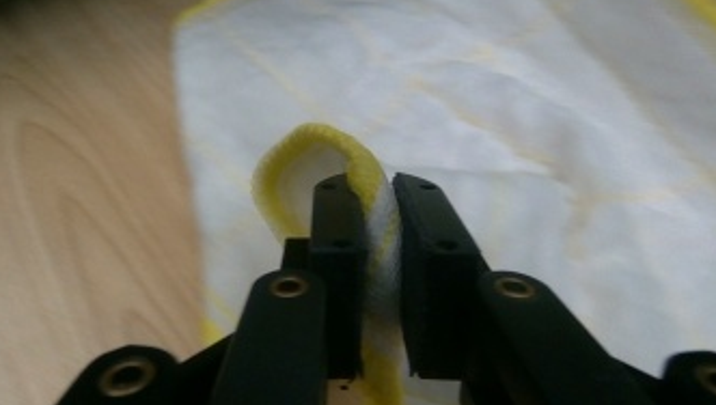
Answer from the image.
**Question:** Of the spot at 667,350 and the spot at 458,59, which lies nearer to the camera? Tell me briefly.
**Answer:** It's the spot at 667,350.

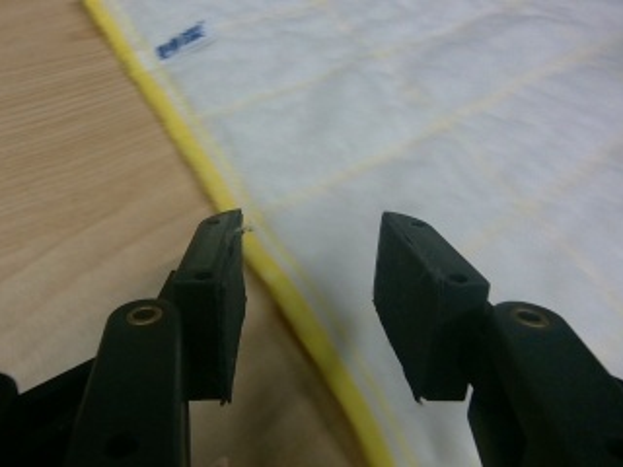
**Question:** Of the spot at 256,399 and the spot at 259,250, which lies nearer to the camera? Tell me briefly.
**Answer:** It's the spot at 256,399.

